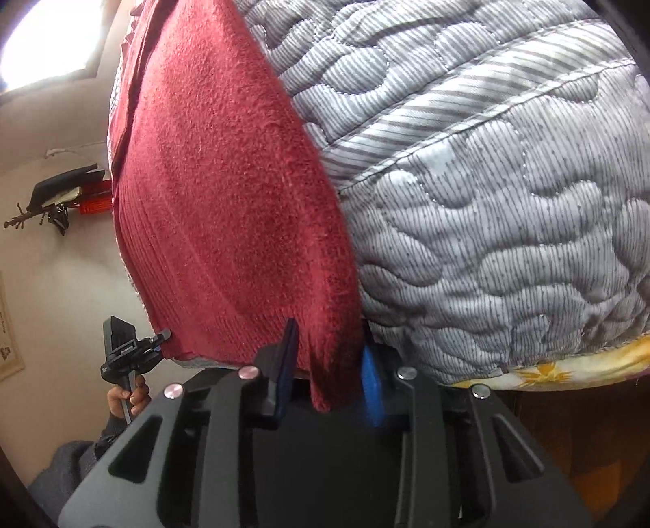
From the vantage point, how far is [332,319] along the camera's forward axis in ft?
0.322

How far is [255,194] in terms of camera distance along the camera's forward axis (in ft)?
0.377

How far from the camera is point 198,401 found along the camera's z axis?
6.4 cm

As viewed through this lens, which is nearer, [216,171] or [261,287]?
[216,171]

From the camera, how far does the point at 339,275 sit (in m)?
0.100

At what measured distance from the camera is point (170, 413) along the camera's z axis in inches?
2.01

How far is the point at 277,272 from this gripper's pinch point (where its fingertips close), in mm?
44

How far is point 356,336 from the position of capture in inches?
4.08

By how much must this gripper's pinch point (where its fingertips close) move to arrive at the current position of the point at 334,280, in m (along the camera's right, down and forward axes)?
(0.002, -0.031, -0.030)

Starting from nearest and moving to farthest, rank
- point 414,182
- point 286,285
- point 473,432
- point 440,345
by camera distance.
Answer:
point 473,432
point 414,182
point 440,345
point 286,285

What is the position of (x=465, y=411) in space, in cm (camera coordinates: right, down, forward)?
(4.2, 4.4, 5.7)

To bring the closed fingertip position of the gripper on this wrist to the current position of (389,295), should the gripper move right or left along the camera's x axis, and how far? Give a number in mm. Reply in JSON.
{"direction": "right", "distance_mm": 28}

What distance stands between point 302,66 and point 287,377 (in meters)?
0.124

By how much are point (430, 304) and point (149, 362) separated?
519 mm

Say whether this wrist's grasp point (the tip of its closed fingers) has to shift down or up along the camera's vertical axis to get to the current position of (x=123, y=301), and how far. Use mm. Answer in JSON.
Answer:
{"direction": "down", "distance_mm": 280}

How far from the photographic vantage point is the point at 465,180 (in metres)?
0.068

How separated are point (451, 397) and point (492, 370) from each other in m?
0.065

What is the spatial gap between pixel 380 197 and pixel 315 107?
0.150ft

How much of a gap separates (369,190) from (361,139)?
0.066ft

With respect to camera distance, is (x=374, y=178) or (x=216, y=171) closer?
(x=374, y=178)

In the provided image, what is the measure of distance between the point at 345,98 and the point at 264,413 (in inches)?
4.35

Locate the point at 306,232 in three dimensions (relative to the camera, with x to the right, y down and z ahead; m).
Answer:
(-0.008, -0.014, 0.102)

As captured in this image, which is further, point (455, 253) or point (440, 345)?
point (440, 345)

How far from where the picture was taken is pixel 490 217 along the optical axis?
0.221ft

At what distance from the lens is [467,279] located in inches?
3.28

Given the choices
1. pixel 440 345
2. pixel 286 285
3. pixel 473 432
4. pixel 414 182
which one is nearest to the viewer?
pixel 473 432

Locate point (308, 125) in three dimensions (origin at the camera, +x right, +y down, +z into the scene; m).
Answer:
(-0.008, -0.060, 0.093)
